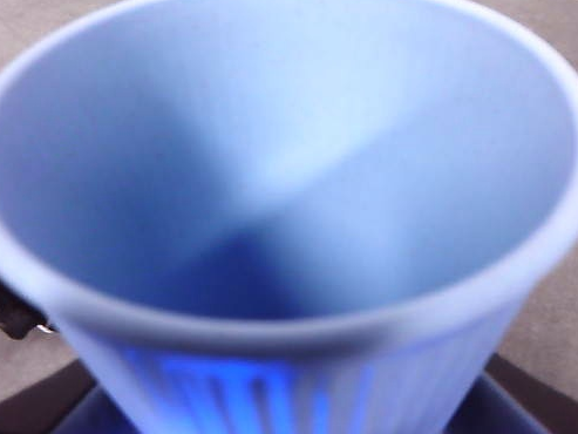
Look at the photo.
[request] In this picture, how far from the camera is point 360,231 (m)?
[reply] 0.123 metres.
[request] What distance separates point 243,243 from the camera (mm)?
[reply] 129 millimetres.
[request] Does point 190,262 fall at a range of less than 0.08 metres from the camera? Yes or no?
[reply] No.
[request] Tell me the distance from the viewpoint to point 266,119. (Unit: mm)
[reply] 115 millimetres.
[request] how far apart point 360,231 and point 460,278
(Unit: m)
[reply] 0.030 metres.
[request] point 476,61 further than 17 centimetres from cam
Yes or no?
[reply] No.
